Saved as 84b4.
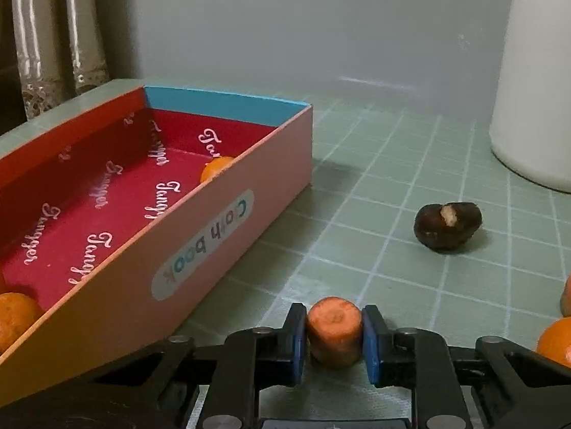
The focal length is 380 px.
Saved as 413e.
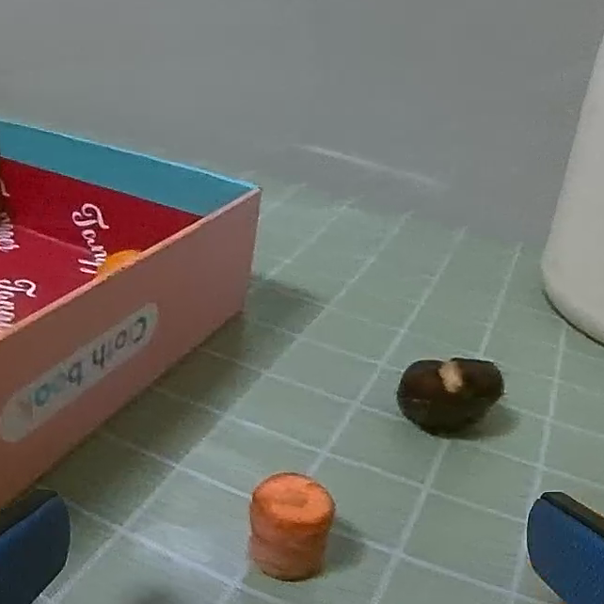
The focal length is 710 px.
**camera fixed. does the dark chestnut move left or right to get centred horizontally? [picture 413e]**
left

